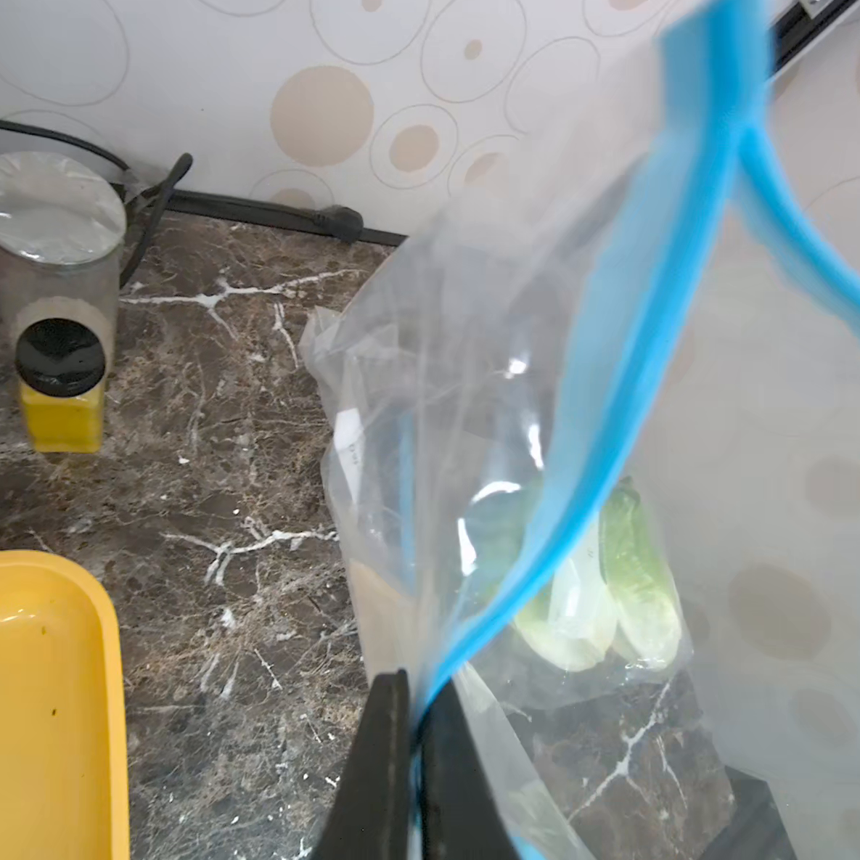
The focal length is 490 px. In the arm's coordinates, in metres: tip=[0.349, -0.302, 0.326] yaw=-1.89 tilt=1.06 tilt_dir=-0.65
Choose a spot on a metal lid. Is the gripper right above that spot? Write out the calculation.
Metal lid: pixel (46, 205)
Going straight down, the gripper lands at: (176, 706)
Error right in the image ≈ -0.133 m
Error up in the image ≈ 0.218 m
Image right, in the arm's axes = (cos(yaw), sin(yaw)) = (cos(-1.89), sin(-1.89)) = (-0.314, -0.949)
Image up, in the arm's axes = (-sin(yaw), cos(yaw)) = (0.949, -0.314)
Move = error right × image right + error up × image up = -0.133 × (-0.314, -0.949) + 0.218 × (0.949, -0.314) = (0.249, 0.058) m
New position = tip + move = (0.349, -0.302) + (0.249, 0.058) = (0.598, -0.244) m
Length of the move = √(0.249² + 0.058²) = 0.256 m
Lined up (within 0.02 m)? 0.256 ≥ 0.02, so no
